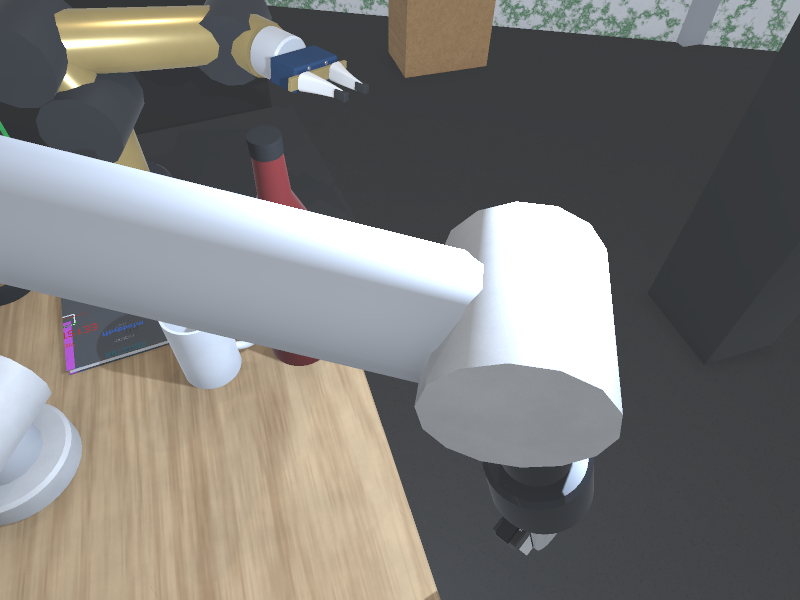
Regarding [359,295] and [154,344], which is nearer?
[359,295]

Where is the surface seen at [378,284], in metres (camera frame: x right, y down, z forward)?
(-0.010, -0.007, 0.262)

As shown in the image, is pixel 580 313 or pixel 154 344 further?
pixel 154 344

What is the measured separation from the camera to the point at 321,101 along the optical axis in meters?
2.647

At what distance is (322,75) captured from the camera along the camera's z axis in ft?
2.562

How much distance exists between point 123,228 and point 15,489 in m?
0.446

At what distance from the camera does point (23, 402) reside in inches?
20.98

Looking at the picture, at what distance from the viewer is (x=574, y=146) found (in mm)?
2462

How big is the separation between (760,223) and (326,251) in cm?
150.7

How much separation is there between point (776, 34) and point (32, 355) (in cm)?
366.0

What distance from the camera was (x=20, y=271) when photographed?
10.47 inches

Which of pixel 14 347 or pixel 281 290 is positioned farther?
pixel 14 347

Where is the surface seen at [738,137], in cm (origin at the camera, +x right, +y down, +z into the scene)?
(85.3, -40.9, 143.5)

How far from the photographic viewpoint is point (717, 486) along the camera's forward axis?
149.5 cm

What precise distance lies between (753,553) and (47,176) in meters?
1.664

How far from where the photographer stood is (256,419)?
0.649m

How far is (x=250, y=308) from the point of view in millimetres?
263

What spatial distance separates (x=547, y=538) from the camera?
1.535ft

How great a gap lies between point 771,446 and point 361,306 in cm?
172.2

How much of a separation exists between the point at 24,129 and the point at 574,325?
1.270m

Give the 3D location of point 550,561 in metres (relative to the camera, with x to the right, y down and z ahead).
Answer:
(0.361, 0.627, 1.365)
